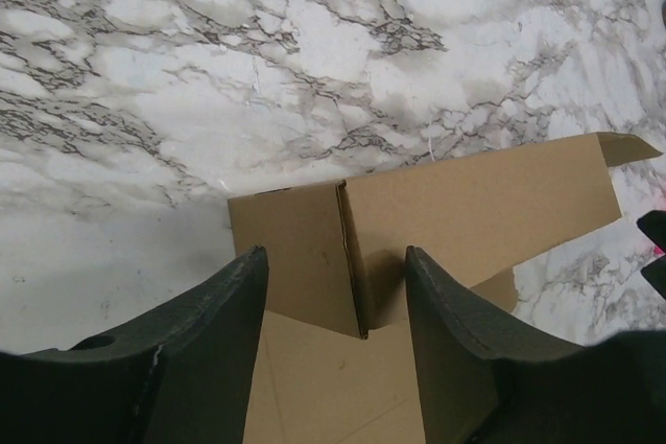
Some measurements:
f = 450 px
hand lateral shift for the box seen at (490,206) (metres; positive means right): 0.06
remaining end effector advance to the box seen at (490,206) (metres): 0.03
